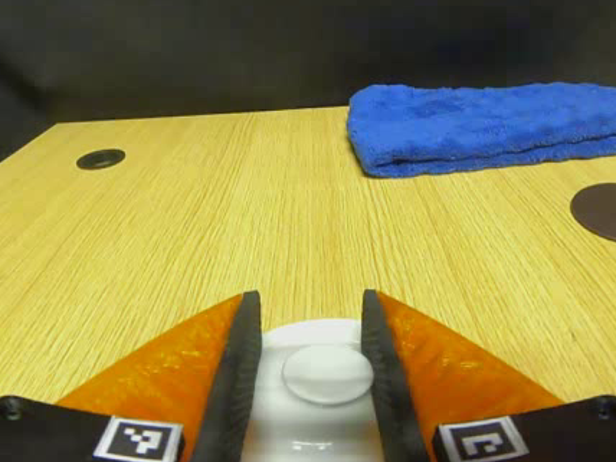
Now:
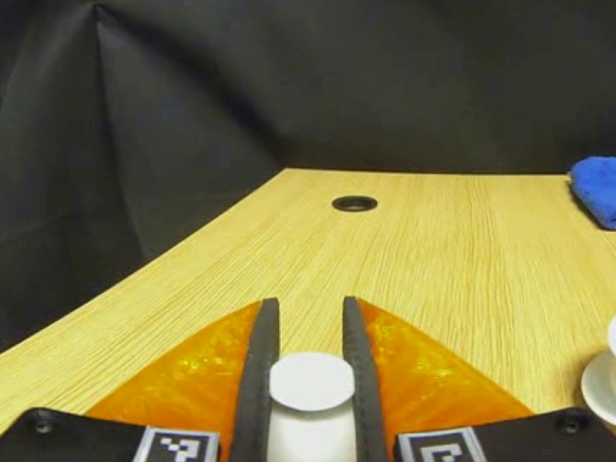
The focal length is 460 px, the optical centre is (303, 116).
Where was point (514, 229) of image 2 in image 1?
[259, 180]
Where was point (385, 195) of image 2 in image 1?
[137, 146]
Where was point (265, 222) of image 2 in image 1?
[1, 190]
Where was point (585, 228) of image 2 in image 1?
[346, 175]
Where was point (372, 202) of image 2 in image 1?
[120, 156]
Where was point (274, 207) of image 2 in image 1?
[18, 172]
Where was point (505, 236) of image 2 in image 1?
[244, 191]
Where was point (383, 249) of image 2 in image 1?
[100, 215]
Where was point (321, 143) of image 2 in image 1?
[87, 91]
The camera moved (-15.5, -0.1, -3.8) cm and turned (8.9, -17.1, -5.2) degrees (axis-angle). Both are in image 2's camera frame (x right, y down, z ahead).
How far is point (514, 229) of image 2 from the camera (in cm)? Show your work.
Same point in image 1: (259, 180)
Lens distortion: too large to triangulate
Depth by eye ≈ 45.0 cm
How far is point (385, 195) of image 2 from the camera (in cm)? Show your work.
Same point in image 1: (137, 146)
Lens distortion: too large to triangulate
Depth by eye ≈ 59.1 cm
